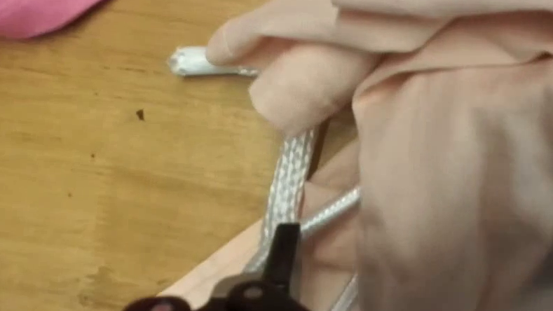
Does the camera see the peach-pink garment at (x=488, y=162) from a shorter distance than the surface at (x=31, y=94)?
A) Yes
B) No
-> A) Yes
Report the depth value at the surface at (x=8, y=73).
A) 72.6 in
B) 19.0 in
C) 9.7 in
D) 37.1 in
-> C) 9.7 in
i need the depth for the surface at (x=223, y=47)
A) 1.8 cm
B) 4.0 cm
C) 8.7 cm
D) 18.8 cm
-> D) 18.8 cm
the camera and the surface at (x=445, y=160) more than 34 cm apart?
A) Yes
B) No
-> B) No
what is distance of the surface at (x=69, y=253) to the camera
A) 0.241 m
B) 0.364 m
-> A) 0.241 m
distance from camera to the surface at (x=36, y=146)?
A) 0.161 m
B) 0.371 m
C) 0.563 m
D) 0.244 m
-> D) 0.244 m
